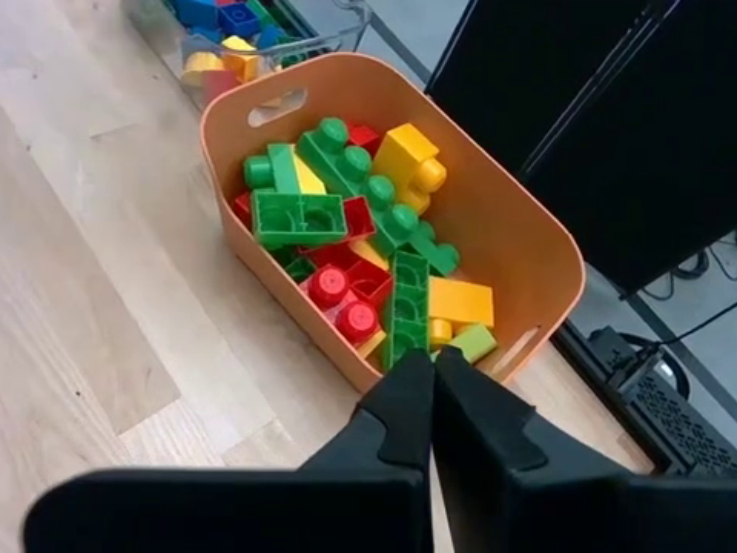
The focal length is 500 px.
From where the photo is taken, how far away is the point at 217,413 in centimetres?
36.4

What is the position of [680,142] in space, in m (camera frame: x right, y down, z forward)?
(0.806, -0.346, 1.242)

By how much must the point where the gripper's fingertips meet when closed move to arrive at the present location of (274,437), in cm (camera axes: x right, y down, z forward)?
(-8.3, 9.9, 25.8)

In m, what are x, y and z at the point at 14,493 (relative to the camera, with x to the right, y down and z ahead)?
(-0.218, 0.134, 0.310)

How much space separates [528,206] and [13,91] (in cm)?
46.0

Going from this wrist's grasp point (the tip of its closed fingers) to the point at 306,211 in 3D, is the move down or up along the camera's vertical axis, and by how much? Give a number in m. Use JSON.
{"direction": "up", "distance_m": 0.067}

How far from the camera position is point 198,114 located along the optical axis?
493 mm

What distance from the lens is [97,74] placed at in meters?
0.483

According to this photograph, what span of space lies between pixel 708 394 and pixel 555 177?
0.890 meters

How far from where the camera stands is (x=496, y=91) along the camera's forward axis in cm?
158.9

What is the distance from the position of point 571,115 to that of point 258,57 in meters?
1.149

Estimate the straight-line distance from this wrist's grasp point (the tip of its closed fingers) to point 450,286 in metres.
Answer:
0.323

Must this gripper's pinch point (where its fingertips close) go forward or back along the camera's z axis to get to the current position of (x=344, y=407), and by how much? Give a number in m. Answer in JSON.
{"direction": "forward", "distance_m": 0.282}

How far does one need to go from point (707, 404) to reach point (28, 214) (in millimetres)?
1863

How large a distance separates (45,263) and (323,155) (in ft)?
0.753

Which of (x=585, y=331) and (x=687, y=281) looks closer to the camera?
(x=585, y=331)

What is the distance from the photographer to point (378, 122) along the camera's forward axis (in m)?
0.448

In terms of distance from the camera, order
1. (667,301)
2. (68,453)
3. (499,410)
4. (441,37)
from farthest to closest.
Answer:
(441,37) > (667,301) > (68,453) > (499,410)

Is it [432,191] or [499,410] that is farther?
[432,191]

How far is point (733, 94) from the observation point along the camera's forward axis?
1114 mm

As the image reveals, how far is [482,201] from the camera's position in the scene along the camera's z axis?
0.415m

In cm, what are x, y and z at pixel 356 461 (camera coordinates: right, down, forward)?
(-0.1, 2.2, 5.9)

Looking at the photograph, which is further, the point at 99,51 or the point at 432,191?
the point at 99,51

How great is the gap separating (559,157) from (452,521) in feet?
5.085

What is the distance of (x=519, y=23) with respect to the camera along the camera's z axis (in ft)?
4.692

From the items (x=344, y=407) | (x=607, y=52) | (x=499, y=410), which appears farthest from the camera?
(x=607, y=52)

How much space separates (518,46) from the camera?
145.5cm
